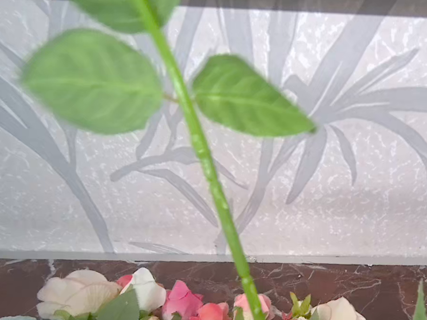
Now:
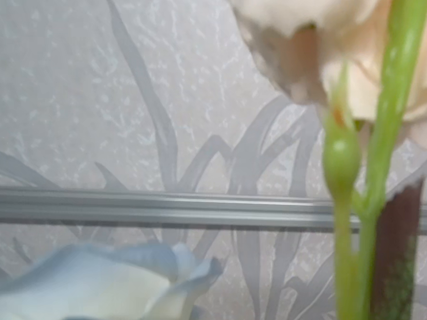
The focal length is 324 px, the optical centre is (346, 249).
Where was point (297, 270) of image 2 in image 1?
[295, 67]
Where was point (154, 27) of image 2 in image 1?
out of view
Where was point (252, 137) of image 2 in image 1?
out of view
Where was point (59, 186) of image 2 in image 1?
out of view
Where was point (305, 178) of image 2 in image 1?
out of view
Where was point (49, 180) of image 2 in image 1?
out of view
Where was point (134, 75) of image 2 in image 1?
out of view
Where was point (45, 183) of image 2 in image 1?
out of view
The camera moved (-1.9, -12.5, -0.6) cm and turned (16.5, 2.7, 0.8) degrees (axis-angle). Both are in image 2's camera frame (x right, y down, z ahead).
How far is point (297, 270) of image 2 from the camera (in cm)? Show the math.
In image 1: (295, 67)
Lens distortion: small, but non-square pixels can throw off triangulation
Depth by eye ≈ 47.8 cm
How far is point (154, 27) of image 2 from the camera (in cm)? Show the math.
In image 1: out of view, so can't triangulate
Depth by eye ≈ 35.4 cm
